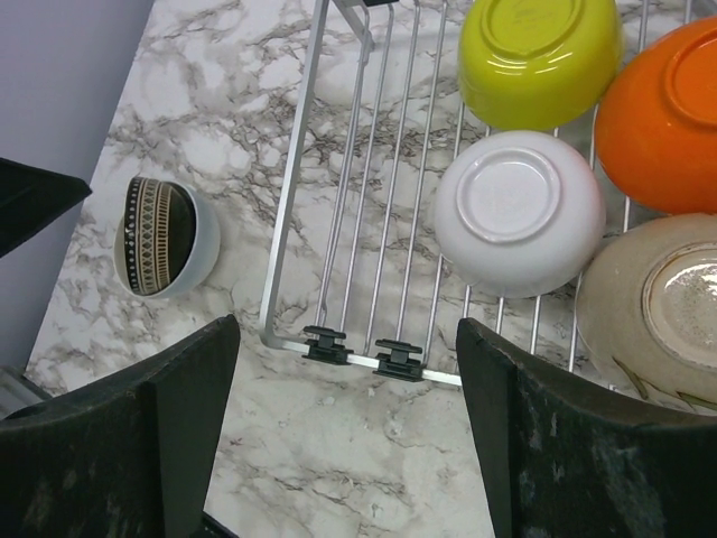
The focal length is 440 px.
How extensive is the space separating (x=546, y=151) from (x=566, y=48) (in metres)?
0.065

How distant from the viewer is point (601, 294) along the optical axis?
0.777ft

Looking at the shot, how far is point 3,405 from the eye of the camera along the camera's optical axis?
23.27 inches

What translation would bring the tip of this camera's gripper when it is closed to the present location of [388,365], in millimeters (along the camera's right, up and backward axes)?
(23, -43, -146)

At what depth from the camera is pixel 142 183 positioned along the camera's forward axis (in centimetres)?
38.8

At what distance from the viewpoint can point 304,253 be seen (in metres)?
0.429

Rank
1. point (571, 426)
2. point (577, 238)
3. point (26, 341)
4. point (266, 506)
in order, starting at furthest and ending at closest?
point (26, 341) > point (266, 506) > point (577, 238) > point (571, 426)

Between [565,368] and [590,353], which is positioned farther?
[565,368]

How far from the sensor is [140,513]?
0.086m

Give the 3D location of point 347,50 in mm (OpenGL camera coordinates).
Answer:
(-15, 226, -447)

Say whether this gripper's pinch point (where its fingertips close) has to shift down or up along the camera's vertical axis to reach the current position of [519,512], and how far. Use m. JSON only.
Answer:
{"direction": "down", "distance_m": 0.030}

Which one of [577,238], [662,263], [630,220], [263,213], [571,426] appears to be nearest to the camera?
[571,426]

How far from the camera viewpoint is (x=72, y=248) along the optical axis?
0.589 metres

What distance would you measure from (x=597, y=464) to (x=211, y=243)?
422 millimetres

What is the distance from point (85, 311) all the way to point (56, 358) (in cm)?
7.7

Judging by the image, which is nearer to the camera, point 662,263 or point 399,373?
point 662,263

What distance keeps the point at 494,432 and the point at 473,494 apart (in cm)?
26.3

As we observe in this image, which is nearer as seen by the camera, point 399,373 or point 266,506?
point 399,373

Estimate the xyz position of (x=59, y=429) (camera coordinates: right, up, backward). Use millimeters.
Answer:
(-45, -23, -64)

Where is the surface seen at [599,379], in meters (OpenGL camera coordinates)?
(0.167, -0.075, -0.306)

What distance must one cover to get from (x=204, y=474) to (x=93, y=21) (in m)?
0.688

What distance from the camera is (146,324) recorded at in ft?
1.657

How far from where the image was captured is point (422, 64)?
1.338 ft

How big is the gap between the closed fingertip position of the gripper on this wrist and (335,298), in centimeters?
25.8

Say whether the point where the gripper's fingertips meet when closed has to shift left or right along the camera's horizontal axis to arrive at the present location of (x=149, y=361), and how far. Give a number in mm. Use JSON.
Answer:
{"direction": "left", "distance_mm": 46}

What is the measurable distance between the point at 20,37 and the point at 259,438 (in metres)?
0.554

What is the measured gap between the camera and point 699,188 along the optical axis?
237 millimetres
